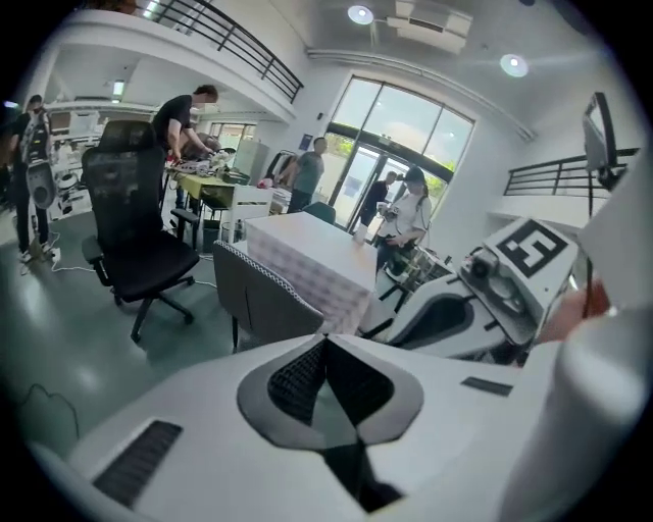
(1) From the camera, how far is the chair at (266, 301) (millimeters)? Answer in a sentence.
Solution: The camera is separated from the chair at (266, 301) by 397 millimeters.
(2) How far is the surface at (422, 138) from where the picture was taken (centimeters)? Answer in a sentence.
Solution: From the viewpoint of this photo, the surface at (422, 138) is 288.8 centimeters away.
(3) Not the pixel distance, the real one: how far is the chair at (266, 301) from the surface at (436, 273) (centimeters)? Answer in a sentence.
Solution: The direct distance between the chair at (266, 301) and the surface at (436, 273) works out to 291.3 centimeters.
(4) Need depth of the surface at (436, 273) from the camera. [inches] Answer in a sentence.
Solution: Seen from the camera, the surface at (436, 273) lies at a depth of 94.4 inches.
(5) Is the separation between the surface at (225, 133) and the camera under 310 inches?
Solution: Yes
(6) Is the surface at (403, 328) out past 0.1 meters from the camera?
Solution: Yes
